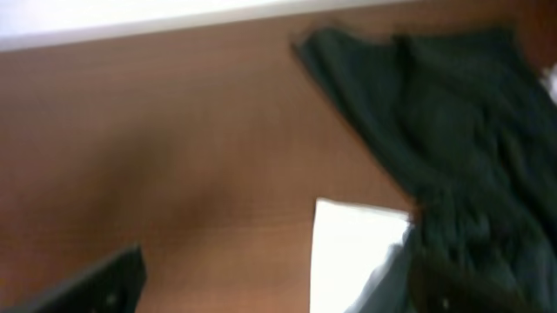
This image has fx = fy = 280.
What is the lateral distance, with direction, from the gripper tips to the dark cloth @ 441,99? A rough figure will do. Right: 19 cm
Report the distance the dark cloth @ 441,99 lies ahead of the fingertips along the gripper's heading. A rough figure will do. Around 25 cm
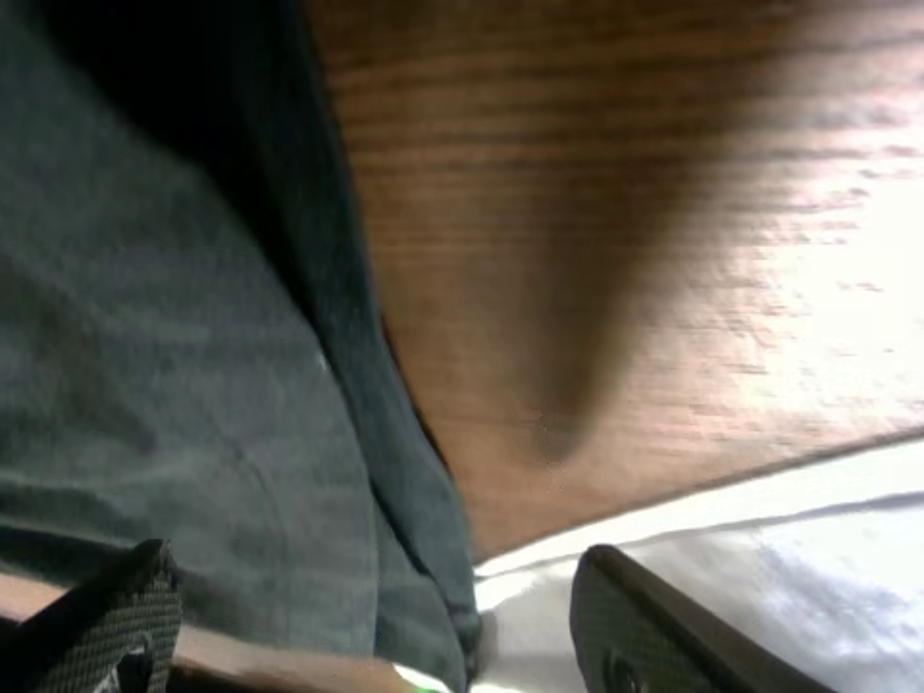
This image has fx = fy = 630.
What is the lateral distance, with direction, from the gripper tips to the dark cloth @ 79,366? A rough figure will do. Left: 5 cm
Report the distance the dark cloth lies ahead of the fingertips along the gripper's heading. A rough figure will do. Around 3 cm
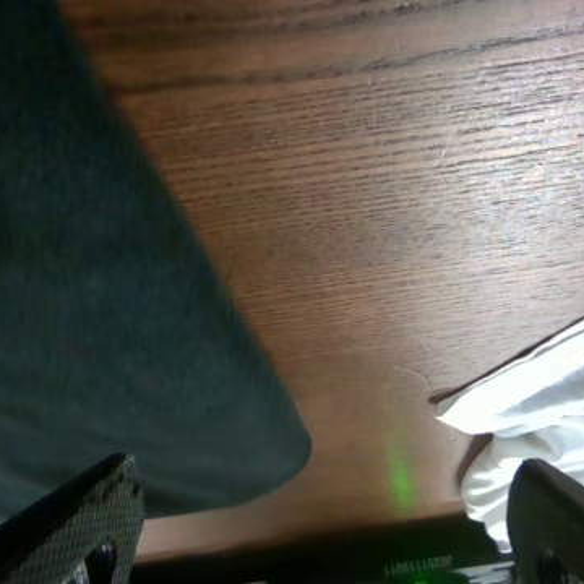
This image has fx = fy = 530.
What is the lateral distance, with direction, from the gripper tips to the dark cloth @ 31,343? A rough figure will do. Left: 10 cm
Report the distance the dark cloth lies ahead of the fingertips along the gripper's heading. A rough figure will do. Around 8 cm
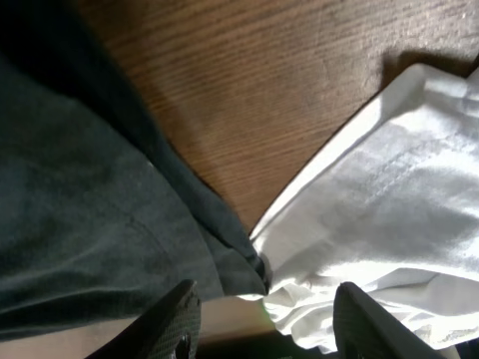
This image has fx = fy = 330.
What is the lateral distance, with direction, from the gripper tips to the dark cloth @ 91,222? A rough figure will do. Left: 7 cm
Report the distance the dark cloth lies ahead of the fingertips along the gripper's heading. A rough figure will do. Around 4 cm
